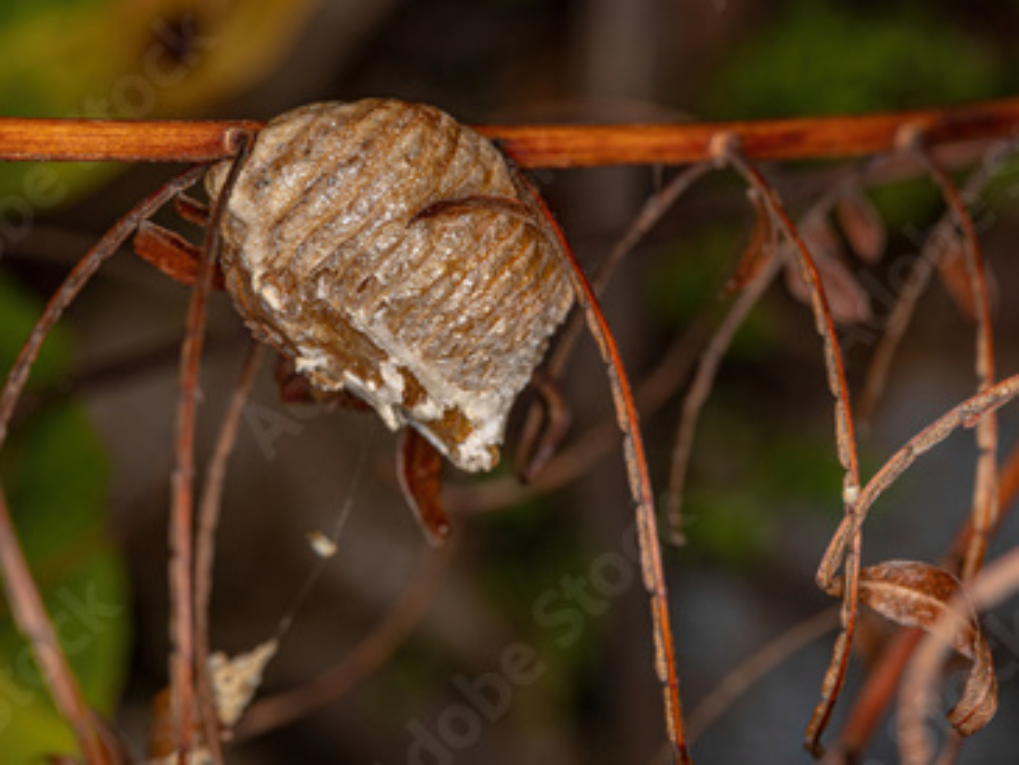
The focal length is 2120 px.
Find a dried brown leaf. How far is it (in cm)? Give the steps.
Position in the image: (922, 612)
Edge pixels: (889, 562), (995, 713)
Size in the image = sqrt((995 - 889)^2 + (713 - 562)^2) = 184 px
Actual size: about 1.2 cm
Depth = focal length * actual size / size in the image = 2120 * 1.2 / 184 = 13.8 cm
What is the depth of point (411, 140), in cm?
13.6
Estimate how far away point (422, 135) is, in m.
0.136
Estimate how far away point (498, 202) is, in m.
0.137
